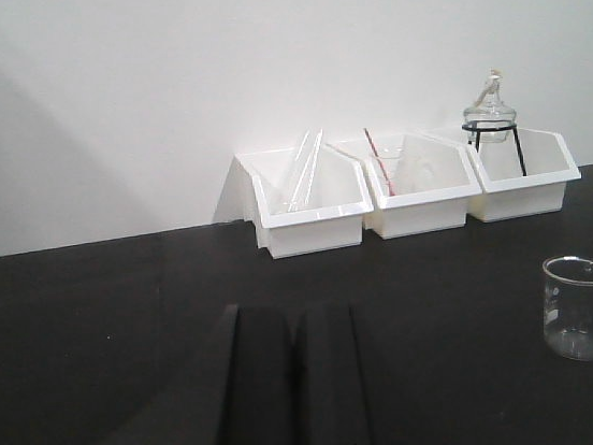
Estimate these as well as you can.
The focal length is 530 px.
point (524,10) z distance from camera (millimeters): 930
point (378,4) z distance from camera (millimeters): 863
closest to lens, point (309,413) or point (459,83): point (309,413)
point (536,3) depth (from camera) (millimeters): 932
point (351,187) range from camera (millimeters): 736
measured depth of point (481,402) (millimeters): 405
